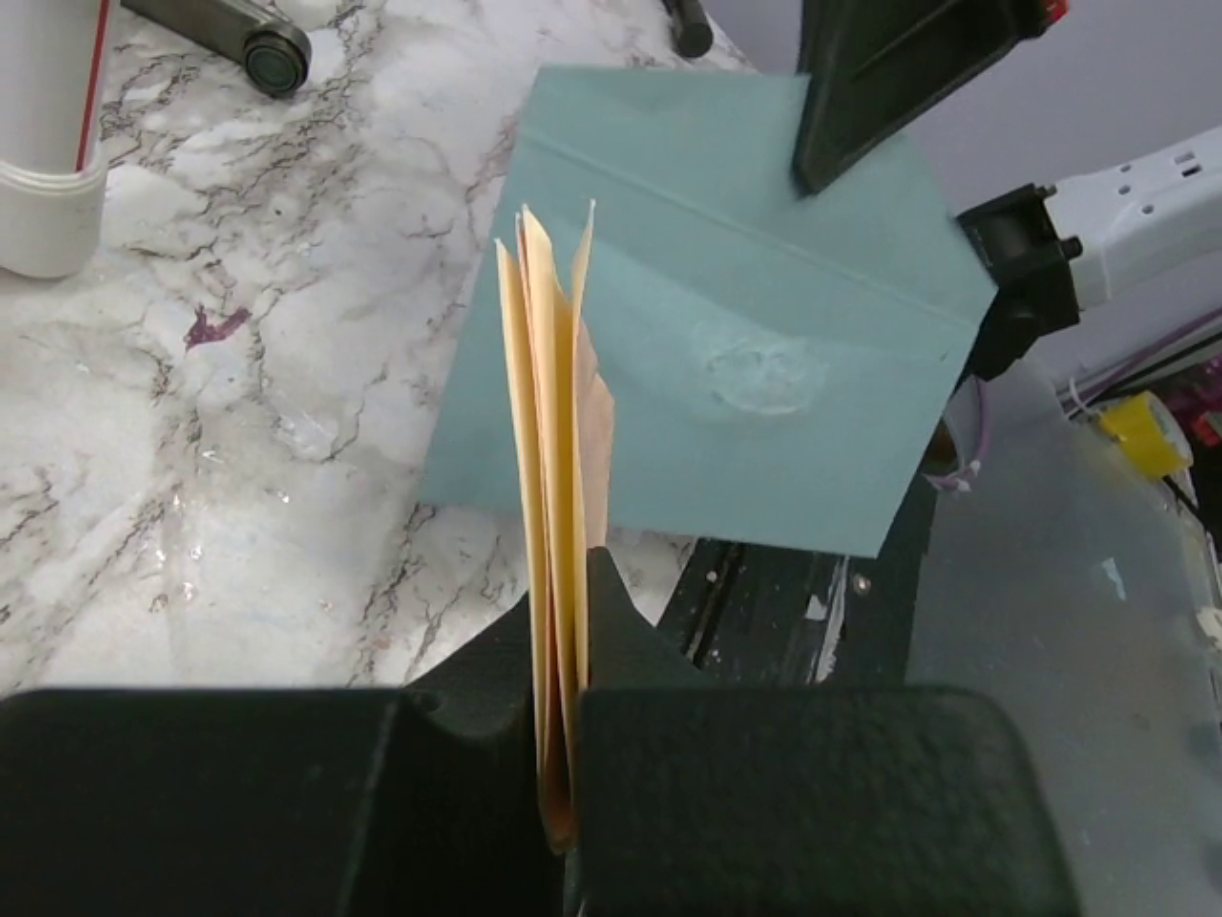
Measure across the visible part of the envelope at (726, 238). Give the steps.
Physical size ≈ 15.4 cm
Edge pixels: (690, 534), (747, 75)
Size in the image = sqrt((747 - 690)^2 + (534 - 75)^2) = 463 px
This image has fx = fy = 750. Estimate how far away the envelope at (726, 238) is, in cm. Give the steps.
Distance from the camera = focal length * physical size / size in the image = 750 * 15.4 / 463 = 24.9 cm
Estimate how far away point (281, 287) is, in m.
0.289
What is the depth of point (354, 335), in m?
0.299
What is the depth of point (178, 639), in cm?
21.8
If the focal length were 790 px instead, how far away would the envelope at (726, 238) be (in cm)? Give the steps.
Distance from the camera = focal length * physical size / size in the image = 790 * 15.4 / 463 = 26.3 cm
